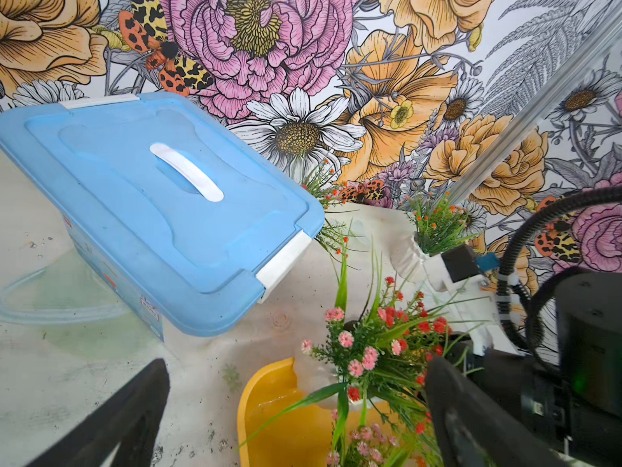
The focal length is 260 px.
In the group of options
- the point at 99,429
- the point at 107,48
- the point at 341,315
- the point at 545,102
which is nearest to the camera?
the point at 99,429

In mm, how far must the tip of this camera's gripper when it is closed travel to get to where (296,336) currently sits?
355

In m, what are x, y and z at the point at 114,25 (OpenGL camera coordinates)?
(-0.307, 0.304, -0.387)

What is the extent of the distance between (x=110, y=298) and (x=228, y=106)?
38.0 centimetres

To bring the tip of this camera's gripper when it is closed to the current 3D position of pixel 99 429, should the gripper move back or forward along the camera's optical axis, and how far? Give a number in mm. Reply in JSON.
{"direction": "back", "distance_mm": 35}

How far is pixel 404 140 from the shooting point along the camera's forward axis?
687mm

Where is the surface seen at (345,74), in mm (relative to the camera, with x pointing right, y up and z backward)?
(68, 306, -531)

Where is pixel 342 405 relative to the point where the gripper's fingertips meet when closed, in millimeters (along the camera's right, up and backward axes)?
(29, -82, -120)

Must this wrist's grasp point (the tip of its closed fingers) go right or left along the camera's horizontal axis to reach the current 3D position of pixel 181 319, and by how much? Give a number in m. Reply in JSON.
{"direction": "left", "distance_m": 0.101}

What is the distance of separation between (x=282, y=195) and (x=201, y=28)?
0.312 meters

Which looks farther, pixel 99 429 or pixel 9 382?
pixel 9 382

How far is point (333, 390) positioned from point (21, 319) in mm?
375

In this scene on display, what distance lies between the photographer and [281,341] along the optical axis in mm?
419

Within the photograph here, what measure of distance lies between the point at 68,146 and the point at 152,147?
81 millimetres

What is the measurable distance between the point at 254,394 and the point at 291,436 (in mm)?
87

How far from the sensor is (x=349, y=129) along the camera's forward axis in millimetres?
625

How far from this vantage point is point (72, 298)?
13.22 inches

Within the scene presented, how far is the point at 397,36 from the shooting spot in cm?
50.4

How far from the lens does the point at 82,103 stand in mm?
313

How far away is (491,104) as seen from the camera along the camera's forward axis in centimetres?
67.1

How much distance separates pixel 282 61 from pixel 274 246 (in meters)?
0.373

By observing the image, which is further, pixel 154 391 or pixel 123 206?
pixel 123 206

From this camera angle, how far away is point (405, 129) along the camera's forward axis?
2.169ft

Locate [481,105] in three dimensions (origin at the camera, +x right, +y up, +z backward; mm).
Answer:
(424, 301, -664)

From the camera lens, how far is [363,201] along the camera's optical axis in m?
0.817

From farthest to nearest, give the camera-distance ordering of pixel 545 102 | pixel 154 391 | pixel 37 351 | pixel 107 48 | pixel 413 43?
1. pixel 545 102
2. pixel 413 43
3. pixel 107 48
4. pixel 37 351
5. pixel 154 391

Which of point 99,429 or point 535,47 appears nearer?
point 99,429
